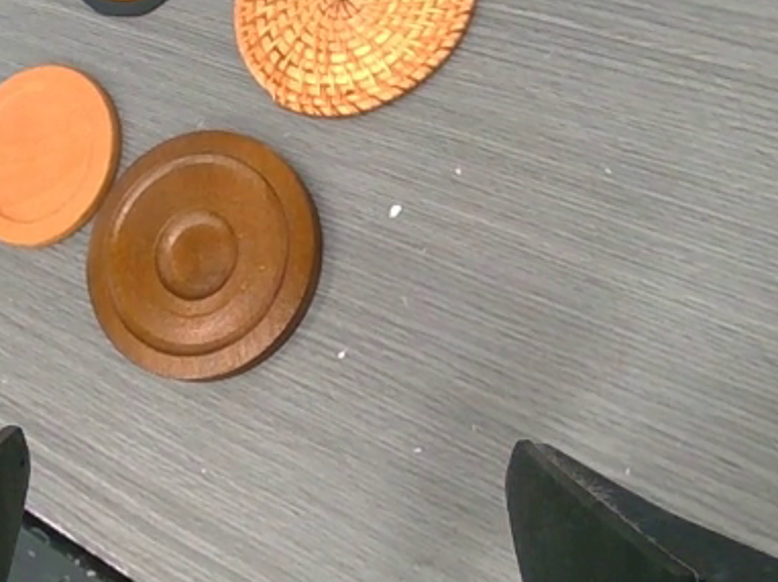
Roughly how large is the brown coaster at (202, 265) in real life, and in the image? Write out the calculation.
True size ≈ 10.8 cm
Edge pixels: (204, 133), (204, 379)
Apparent size = 379 - 133 = 246 px
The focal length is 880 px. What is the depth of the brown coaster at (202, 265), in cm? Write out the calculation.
Depth = focal length * true size / apparent size = 880 * 10.8 / 246 = 38.6 cm
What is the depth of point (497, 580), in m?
0.326
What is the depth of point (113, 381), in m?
0.400
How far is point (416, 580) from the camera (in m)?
0.338
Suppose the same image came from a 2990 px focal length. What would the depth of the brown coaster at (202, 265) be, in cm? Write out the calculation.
Depth = focal length * true size / apparent size = 2990 * 10.8 / 246 = 131.3 cm
